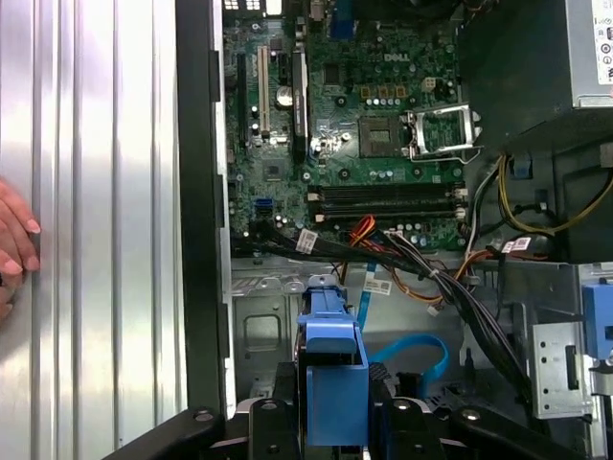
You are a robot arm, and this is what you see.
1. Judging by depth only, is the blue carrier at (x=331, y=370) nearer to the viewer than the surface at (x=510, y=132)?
yes
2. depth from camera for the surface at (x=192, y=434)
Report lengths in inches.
3.8 inches
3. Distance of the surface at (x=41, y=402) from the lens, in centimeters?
37.7 centimeters
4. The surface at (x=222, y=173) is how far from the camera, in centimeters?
22.8 centimeters
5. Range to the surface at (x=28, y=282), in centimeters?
38.0 centimeters
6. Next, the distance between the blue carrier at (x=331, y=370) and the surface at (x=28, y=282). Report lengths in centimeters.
38.3 centimeters
